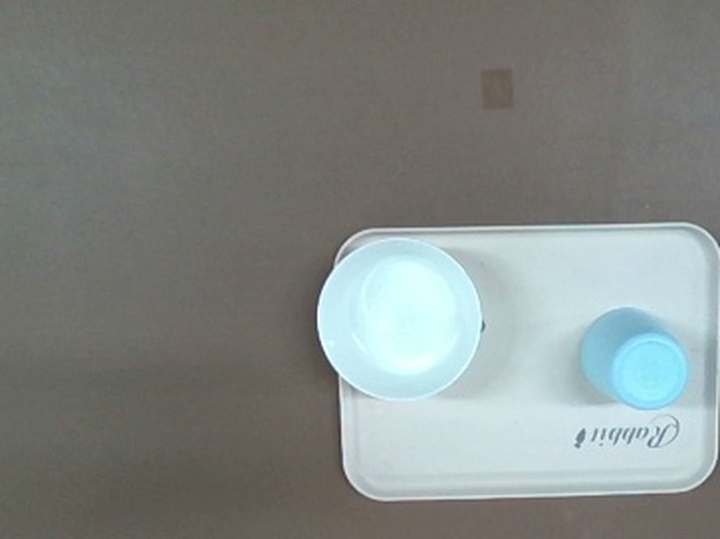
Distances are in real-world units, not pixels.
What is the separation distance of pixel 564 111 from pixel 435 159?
10.6 centimetres

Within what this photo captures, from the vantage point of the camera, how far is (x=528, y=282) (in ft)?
1.97

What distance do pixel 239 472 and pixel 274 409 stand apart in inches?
2.41

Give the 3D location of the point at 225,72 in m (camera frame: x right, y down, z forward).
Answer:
(-0.100, -0.149, 0.623)

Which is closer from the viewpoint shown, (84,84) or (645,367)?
(645,367)

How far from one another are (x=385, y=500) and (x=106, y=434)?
0.23 metres

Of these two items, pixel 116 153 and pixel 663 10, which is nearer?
pixel 663 10

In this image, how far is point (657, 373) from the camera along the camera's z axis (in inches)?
20.02

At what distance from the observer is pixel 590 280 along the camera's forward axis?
1.953ft

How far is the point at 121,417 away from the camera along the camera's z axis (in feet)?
2.12

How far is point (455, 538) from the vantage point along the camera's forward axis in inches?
24.28

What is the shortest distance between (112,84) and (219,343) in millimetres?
214

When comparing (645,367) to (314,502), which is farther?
(314,502)

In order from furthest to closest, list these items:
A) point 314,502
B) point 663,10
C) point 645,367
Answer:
point 314,502
point 663,10
point 645,367

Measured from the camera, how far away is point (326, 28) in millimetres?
612

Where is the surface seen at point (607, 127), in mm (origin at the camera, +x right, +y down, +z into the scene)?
(193, -111, 588)

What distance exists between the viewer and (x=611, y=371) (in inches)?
20.43

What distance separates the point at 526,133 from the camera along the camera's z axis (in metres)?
0.60

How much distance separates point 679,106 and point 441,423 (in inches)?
12.33

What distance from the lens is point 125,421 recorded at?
645 millimetres

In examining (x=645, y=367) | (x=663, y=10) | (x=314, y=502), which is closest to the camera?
(x=645, y=367)

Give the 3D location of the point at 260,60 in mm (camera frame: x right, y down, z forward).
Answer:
(-72, -158, 619)

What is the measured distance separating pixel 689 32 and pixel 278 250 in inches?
14.18
